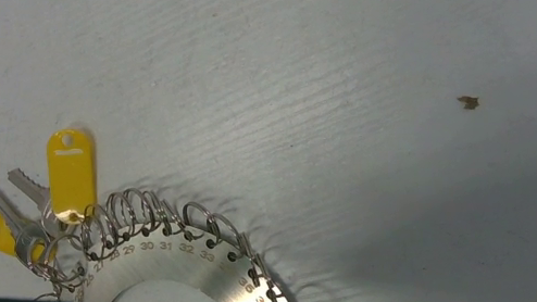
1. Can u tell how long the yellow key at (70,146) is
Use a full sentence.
The actual length of the yellow key at (70,146) is close to 4.7 cm.
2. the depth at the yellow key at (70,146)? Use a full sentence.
From the viewpoint of this photo, the yellow key at (70,146) is 20.5 cm away.
